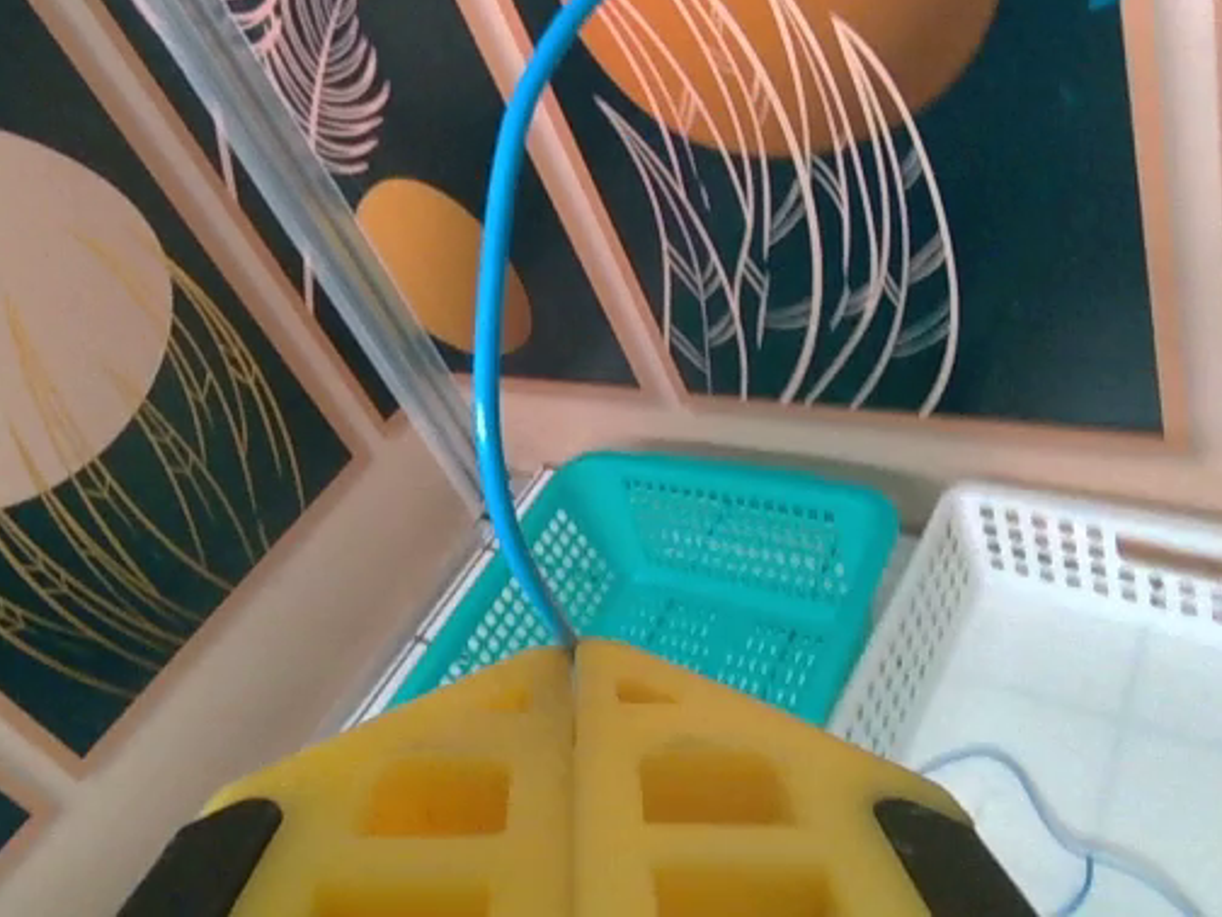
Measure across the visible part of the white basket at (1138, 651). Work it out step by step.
True size ≈ 17.2 cm
Opposite edges: (1069, 821), (1214, 525)
Apparent size = √((1214 - 1069)² + (821 - 525)²) = 330 px
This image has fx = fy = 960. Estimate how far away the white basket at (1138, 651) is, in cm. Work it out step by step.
Depth = focal length × true size / apparent size = 960 × 17.2 / 330 = 50.0 cm
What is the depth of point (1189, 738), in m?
0.50
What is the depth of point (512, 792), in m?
0.07
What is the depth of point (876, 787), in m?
0.06
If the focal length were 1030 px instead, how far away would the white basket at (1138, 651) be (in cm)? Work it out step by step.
Depth = focal length × true size / apparent size = 1030 × 17.2 / 330 = 53.7 cm
